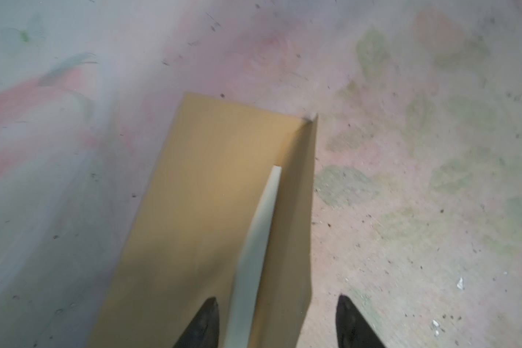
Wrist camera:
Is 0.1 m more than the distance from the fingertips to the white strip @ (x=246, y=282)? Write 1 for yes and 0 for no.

1

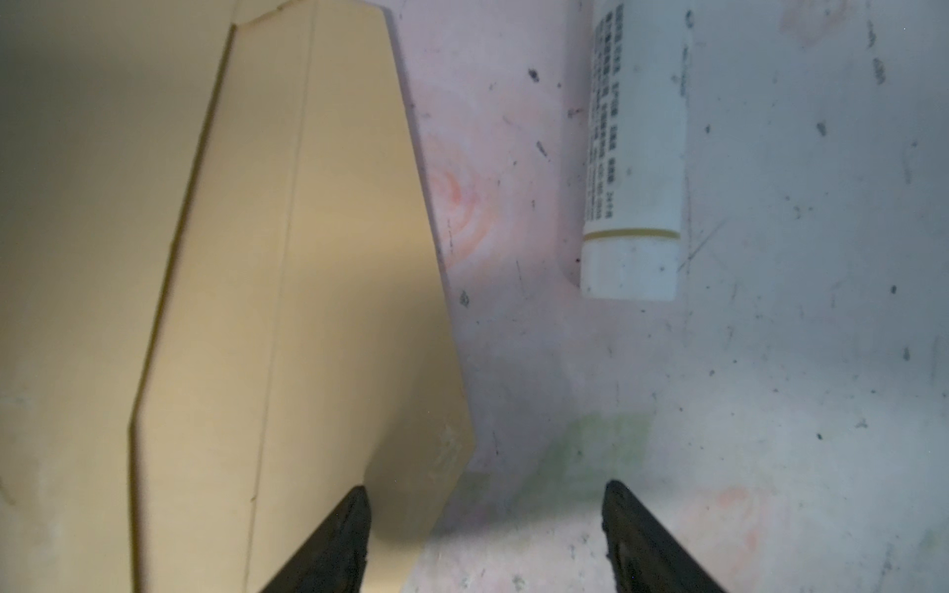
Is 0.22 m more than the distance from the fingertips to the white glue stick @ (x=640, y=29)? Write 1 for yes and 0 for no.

1

